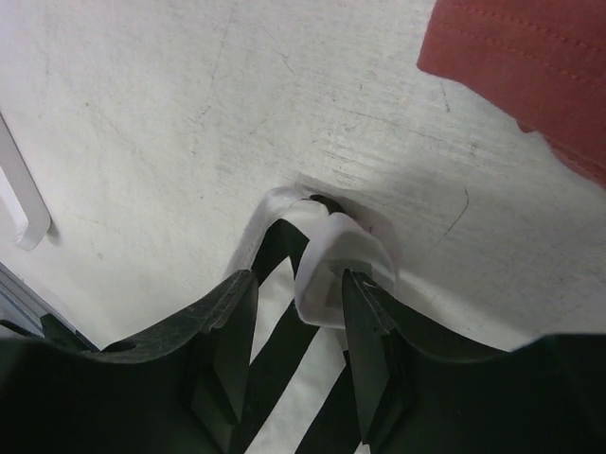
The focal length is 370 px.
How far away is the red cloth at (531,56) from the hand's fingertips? 10.3cm
